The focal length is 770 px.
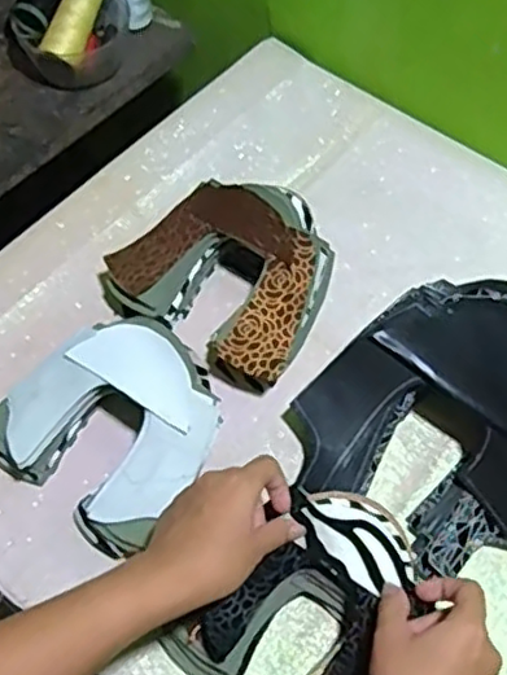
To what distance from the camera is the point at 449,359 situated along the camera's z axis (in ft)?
1.89

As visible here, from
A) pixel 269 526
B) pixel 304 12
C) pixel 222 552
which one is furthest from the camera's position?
pixel 304 12

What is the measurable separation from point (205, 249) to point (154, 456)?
19.7cm

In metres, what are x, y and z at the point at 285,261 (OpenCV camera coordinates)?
(0.026, -0.062, 0.634)

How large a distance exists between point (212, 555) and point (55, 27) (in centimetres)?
59.2

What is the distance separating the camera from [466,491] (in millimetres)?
577

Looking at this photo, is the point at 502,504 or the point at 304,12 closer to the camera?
the point at 502,504

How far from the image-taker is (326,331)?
68.6cm

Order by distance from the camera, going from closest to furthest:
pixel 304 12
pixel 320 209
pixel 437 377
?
1. pixel 437 377
2. pixel 320 209
3. pixel 304 12

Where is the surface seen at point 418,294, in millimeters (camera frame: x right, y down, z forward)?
(126, -32, 600)

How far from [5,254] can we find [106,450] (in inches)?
8.36

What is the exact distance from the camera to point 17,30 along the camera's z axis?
2.603 feet

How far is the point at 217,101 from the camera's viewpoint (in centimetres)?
80.5

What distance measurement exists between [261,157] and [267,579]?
0.43 m

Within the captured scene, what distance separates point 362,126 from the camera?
2.653 feet

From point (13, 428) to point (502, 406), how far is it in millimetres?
361

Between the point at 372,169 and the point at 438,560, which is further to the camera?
the point at 372,169

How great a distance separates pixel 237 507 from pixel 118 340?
173 millimetres

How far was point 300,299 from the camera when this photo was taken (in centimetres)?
63.1

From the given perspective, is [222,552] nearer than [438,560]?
Yes

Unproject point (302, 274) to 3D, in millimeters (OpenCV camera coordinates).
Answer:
(40, -51, 633)

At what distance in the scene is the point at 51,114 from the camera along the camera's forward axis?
824mm

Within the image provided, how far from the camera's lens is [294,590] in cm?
54.3
